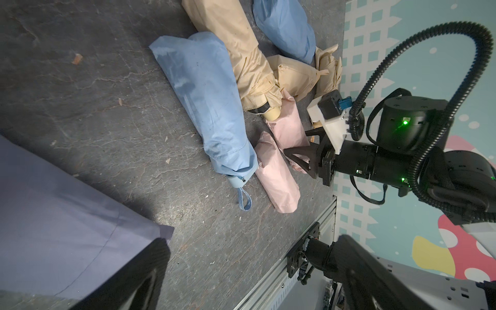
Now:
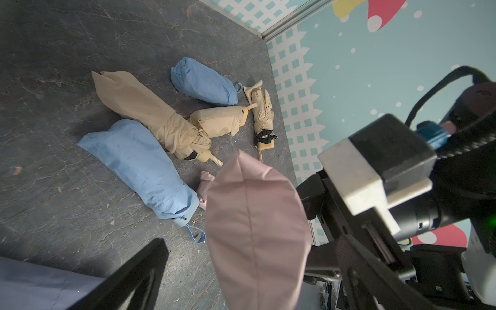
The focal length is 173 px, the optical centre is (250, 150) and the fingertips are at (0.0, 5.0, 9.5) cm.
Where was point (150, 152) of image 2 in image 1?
[227, 86]
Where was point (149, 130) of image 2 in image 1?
[229, 58]
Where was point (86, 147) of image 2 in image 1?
[159, 55]
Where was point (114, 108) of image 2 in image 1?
[194, 13]
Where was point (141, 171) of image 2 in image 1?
[214, 107]
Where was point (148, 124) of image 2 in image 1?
[229, 48]
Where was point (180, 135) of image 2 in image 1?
[260, 77]
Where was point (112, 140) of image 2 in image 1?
[191, 53]
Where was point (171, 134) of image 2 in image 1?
[251, 73]
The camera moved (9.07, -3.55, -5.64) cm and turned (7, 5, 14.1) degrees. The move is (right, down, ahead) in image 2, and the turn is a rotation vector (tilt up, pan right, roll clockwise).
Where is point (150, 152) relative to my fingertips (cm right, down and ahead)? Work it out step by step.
In image 1: (227, 86)
Lens distortion: small
Without the rotation = (227, 86) rotated by (-7, -5, -14.1) degrees = (200, 117)
Shift in x = 200 - 150 = 50 px
Pixels from centre = 200 - 250 = -50 px
Depth = (focal length * move right - pixels from centre * move ahead) / shift = (173 * 9.07 - (-50) * (-5.64)) / 50 = (1569.11 - 282) / 50 = 1287.11 / 50 = 25.7 cm
Right of the camera = (x - centre x) * depth / focal length = (150 - 250) * 25.7 / 173 = -14.9 cm
Down from the camera = (y - centre y) * depth / focal length = (152 - 150) * 25.7 / 173 = 0.3 cm
From the fingertips = (right, down, depth) - fingertips = (-14.9, 0.3, 25.7) - (0.0, 5.0, 9.5) = (-14.9, -4.7, 16.2) cm
Between the fingers? no
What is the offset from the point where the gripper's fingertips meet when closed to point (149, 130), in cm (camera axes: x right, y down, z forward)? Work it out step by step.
In image 1: (229, 58)
Lens distortion: small
Without the rotation = (229, 58) rotated by (-7, -5, -14.1) degrees = (196, 91)
Shift in x = 196 - 149 = 47 px
Pixels from centre = 196 - 250 = -54 px
Depth = (focal length * move right - pixels from centre * move ahead) / shift = (173 * 9.07 - (-54) * (-5.64)) / 47 = (1569.11 - 304.56) / 47 = 1264.55 / 47 = 26.9 cm
Right of the camera: about -15.7 cm
Down from the camera: about -2.9 cm
From the fingertips = (right, down, depth) - fingertips = (-15.7, -2.9, 26.9) - (0.0, 5.0, 9.5) = (-15.7, -7.9, 17.4) cm
Between the fingers? no
